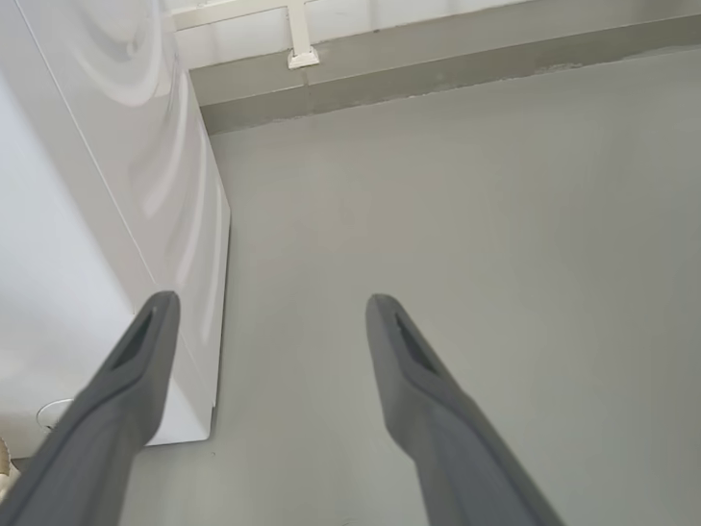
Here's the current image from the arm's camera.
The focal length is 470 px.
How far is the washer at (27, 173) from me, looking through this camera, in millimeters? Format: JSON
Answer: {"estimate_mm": 235}
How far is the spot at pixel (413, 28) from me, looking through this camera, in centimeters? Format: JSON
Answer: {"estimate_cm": 104.9}
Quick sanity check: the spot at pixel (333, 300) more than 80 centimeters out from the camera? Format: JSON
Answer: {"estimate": false}
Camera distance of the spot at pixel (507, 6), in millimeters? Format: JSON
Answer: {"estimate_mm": 1063}
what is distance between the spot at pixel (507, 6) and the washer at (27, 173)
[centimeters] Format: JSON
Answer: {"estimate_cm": 111.0}
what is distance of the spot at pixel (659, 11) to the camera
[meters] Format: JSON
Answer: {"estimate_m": 0.961}
